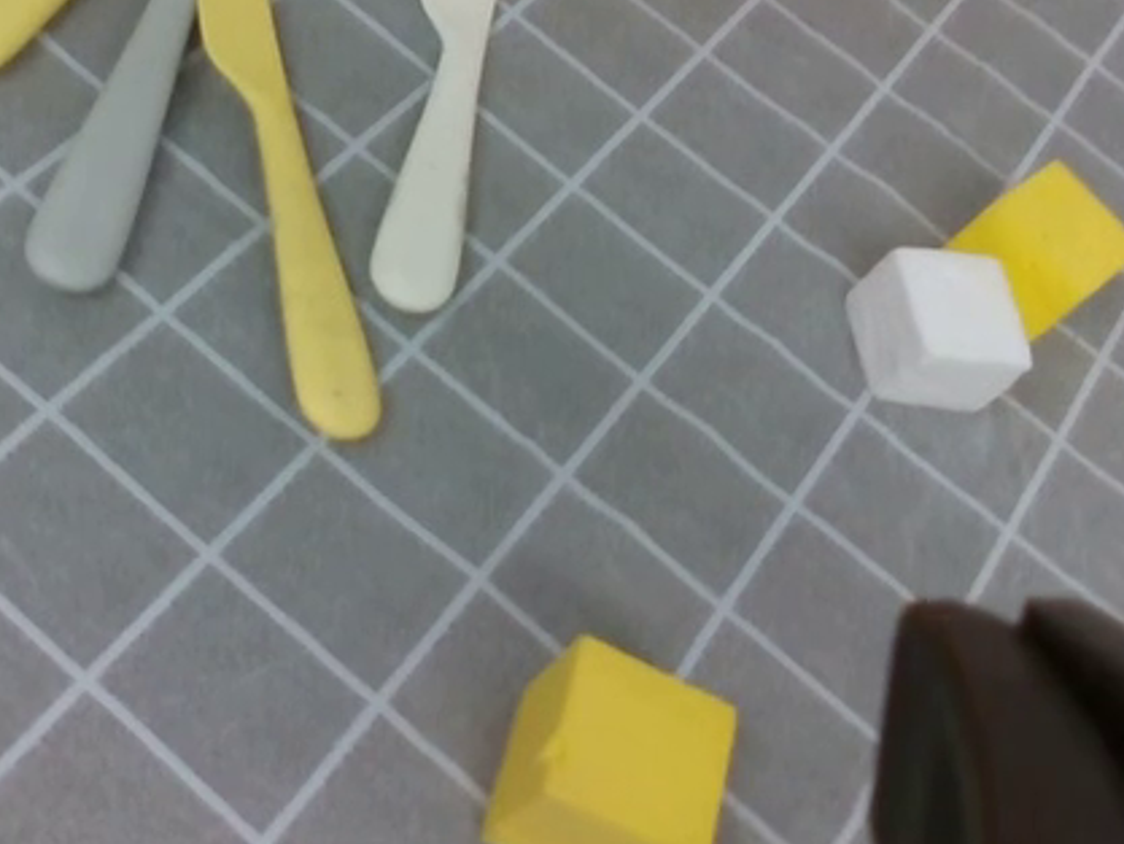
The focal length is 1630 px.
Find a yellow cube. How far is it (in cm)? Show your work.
Pixel: (610, 777)
Endpoints: (507, 737), (720, 808)
Size in pixels = sqrt((720 - 507)^2 + (808 - 737)^2) = 225 px
Real size: about 4.7 cm
Distance from the camera = focal length * real size / size in pixels = 1630 * 4.7 / 225 = 34.0 cm
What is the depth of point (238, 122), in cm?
43.1
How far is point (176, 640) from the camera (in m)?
0.35
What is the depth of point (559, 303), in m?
0.43
